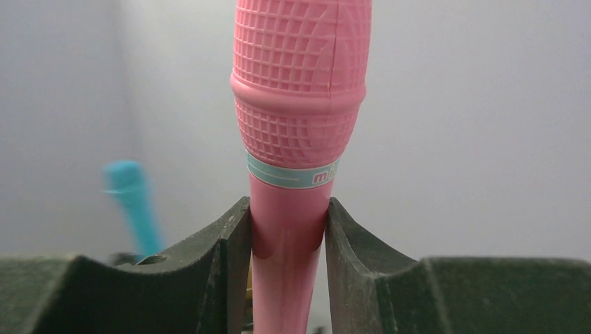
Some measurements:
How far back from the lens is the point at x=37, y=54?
It's 52.8 centimetres away.
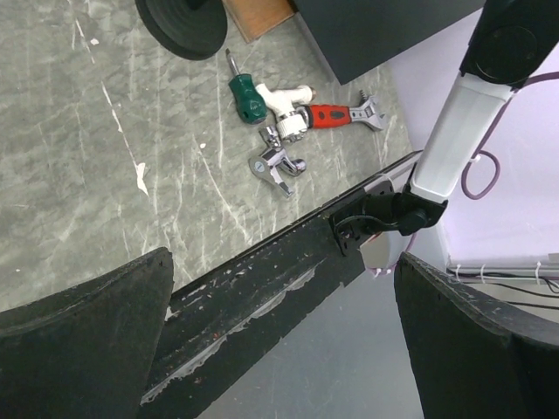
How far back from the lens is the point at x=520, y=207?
It's 74.7 centimetres away.
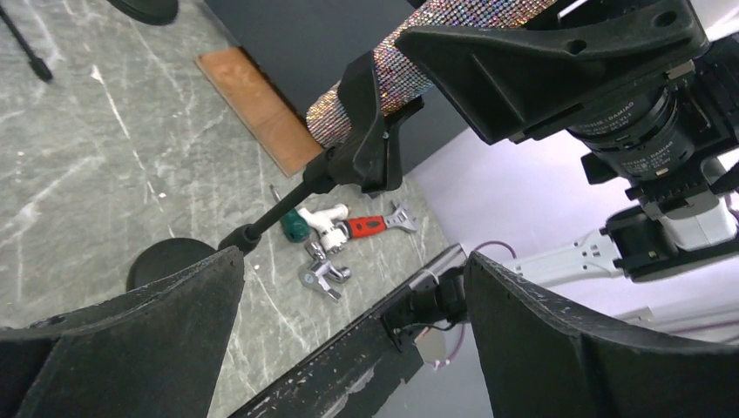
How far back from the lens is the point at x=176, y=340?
It's 9.7 centimetres away.
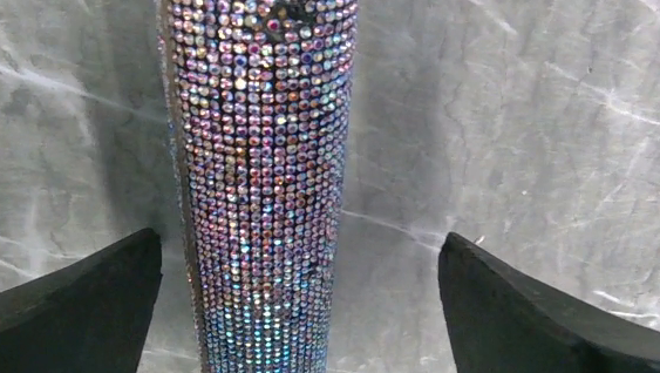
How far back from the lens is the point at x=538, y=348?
It's 8.2 centimetres away.
